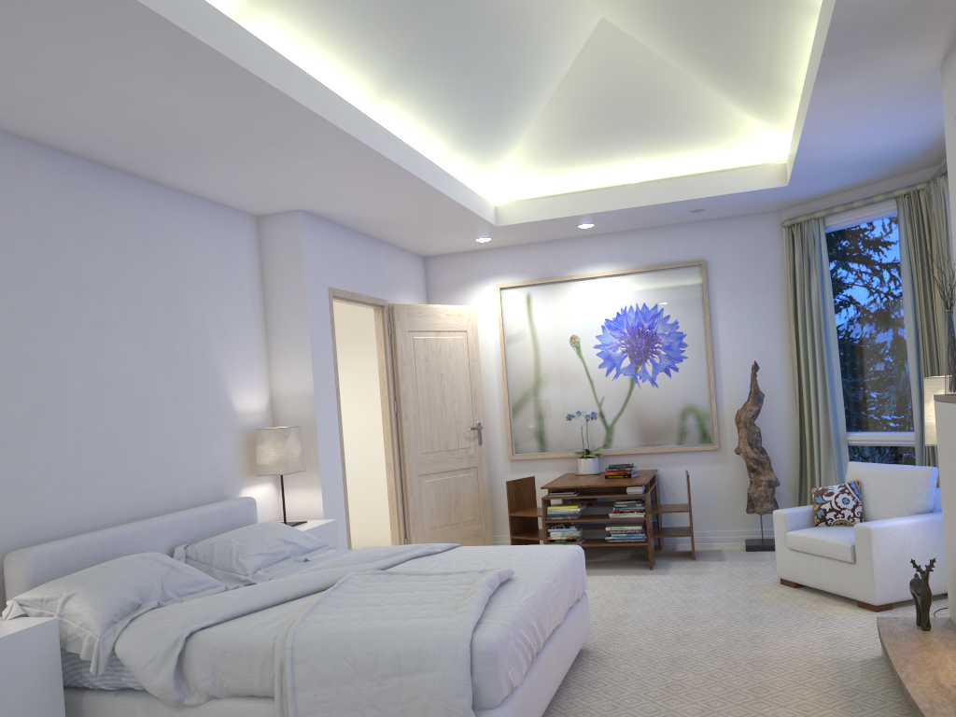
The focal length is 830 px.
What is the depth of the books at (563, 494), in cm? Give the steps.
Endpoints: (548, 495), (578, 493)
Real size ≈ 21.9 cm
Apparent size = √((578 - 548)² + (495 - 493)²) = 30 px
Distance from the camera = focal length · real size / apparent size = 830 · 21.9 / 30 = 605.9 cm
